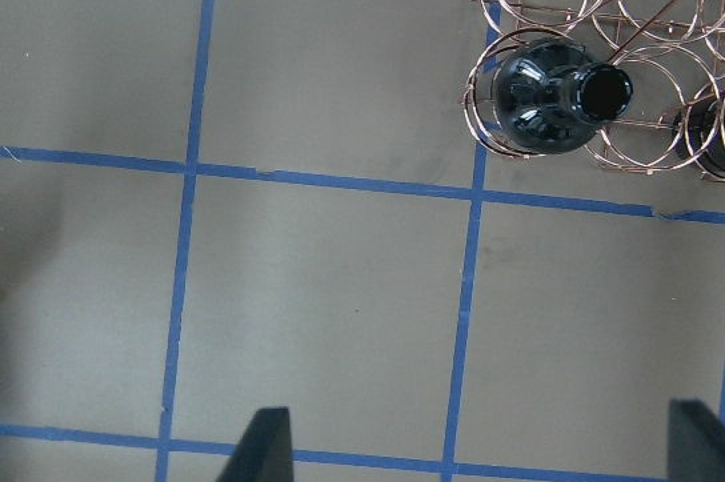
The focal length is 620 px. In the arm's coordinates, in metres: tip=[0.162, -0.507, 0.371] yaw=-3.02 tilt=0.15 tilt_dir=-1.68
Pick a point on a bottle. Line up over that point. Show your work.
Bottle: pixel (579, 101)
Going straight down, the gripper lands at: (430, 271)
Offset right in the image: about 0.061 m
Offset up in the image: about 0.100 m
Image right, in the arm's axes = (cos(yaw), sin(yaw)) = (cos(-3.02), sin(-3.02)) = (-0.993, -0.121)
Image up, in the arm's axes = (-sin(yaw), cos(yaw)) = (0.121, -0.993)
Move = offset right * image right + offset up * image up = 0.061 * (-0.993, -0.121) + 0.100 * (0.121, -0.993) = (-0.048, -0.107) m
New position = tip + move = (0.162, -0.507) + (-0.048, -0.107) = (0.114, -0.614) m
Distance to move = sqrt((-0.048)^2 + (-0.107)^2) = 0.117 m
Lined up already (within 0.02 m)? 0.117 >= 0.02, so no
